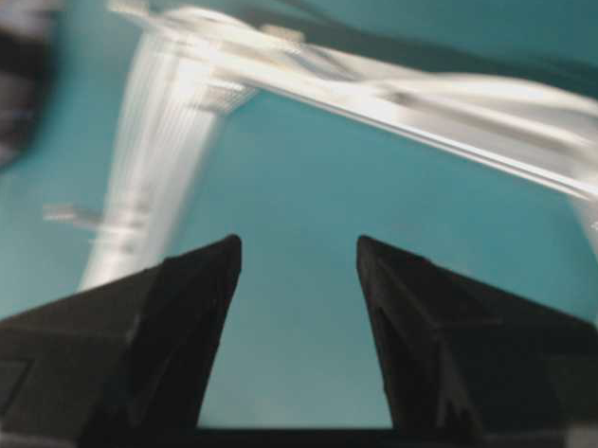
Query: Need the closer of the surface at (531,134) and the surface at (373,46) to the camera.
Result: surface at (531,134)
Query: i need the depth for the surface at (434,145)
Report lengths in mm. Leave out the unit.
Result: 313
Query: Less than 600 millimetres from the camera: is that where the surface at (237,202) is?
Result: Yes
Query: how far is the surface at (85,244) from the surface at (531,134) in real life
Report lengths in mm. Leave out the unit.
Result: 372
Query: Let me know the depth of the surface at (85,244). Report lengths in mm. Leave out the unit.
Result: 503
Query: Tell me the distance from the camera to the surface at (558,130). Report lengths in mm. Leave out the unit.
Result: 246
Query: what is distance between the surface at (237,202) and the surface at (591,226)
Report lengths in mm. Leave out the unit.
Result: 216
